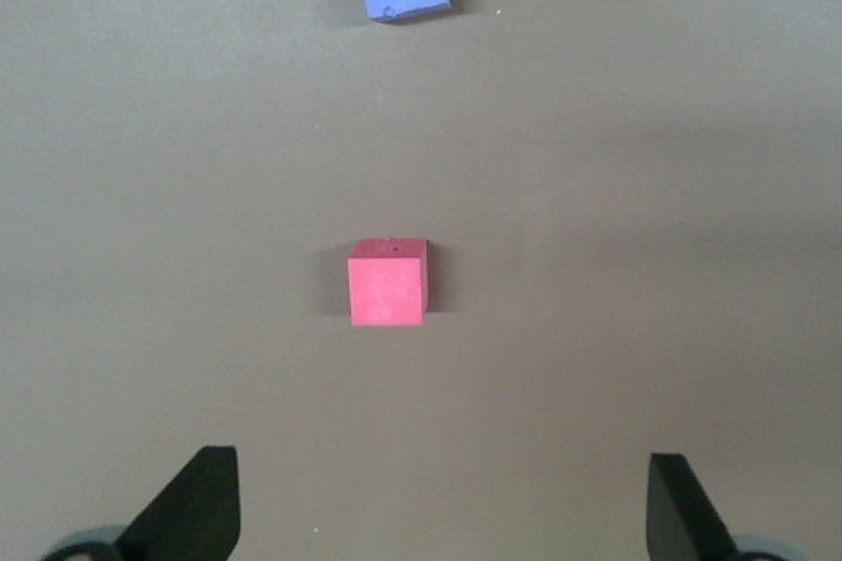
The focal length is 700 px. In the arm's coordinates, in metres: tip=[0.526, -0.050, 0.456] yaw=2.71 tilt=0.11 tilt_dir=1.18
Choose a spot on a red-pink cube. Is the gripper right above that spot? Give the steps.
Red-pink cube: at (384, 267)
Where the gripper would land: (472, 195)
Gap right in the image ≈ -0.074 m
Gap up in the image ≈ -0.050 m
Image right, in the arm's axes = (cos(yaw), sin(yaw)) = (cos(2.71), sin(2.71)) = (-0.908, 0.418)
Image up, in the arm's axes = (-sin(yaw), cos(yaw)) = (-0.418, -0.908)
Move = gap right × image right + gap up × image up = -0.074 × (-0.908, 0.418) + (-0.050) × (-0.418, -0.908) = (0.088, 0.014) m
Goal = tip + move = (0.526, -0.050) + (0.088, 0.014) = (0.614, -0.036) m
Distance to move = √(0.088² + 0.014²) = 0.089 m
Lined up (within 0.02 m)? 0.089 ≥ 0.02, so no
